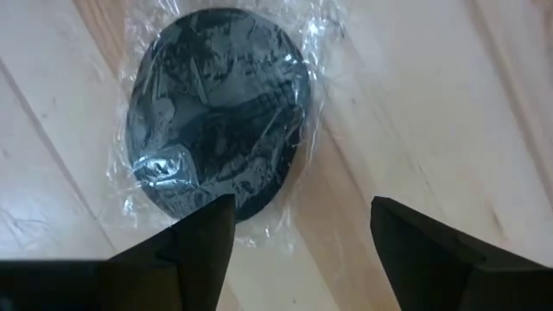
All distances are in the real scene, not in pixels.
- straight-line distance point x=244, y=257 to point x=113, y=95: 10.0 centimeters.
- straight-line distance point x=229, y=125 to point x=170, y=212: 5.0 centimeters.
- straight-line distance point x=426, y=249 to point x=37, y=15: 18.2 centimeters.
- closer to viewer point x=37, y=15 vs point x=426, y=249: Point x=426, y=249.
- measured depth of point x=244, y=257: 13.9 centimeters.
